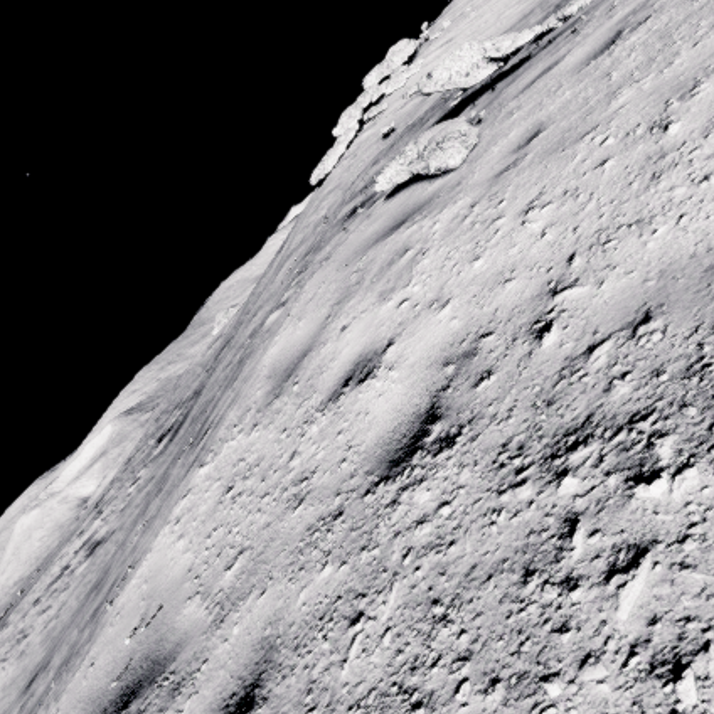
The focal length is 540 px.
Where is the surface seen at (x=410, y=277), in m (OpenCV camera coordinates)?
(0.41, -0.60, 4.05)

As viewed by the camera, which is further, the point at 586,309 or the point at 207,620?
the point at 207,620

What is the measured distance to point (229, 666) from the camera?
102 inches

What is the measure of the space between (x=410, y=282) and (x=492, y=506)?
2.31 meters

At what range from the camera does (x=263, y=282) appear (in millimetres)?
21610

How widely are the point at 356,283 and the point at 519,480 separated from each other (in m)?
3.15

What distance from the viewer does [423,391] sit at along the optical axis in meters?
2.98

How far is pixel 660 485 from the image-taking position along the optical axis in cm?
150

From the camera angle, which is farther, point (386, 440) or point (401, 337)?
point (401, 337)

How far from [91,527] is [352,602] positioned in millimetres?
20335

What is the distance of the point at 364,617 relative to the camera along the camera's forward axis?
2.09 metres

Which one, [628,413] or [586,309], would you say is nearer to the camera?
[628,413]

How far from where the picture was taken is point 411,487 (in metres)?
2.47

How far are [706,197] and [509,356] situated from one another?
1.07 m

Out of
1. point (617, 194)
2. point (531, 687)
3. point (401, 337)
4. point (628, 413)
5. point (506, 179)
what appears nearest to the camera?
point (531, 687)

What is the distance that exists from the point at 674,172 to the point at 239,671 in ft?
10.2

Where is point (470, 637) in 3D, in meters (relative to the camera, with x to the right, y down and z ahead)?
(0.36, 0.88, 1.64)

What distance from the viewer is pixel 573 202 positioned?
2.98 meters

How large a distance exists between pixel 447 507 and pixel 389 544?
1.05 ft

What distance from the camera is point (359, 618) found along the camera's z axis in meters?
2.11

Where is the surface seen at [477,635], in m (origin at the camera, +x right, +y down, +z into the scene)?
(0.38, 0.87, 1.63)

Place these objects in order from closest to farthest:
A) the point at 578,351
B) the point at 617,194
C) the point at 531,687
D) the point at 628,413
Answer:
the point at 531,687, the point at 628,413, the point at 578,351, the point at 617,194

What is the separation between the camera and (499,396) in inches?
96.3
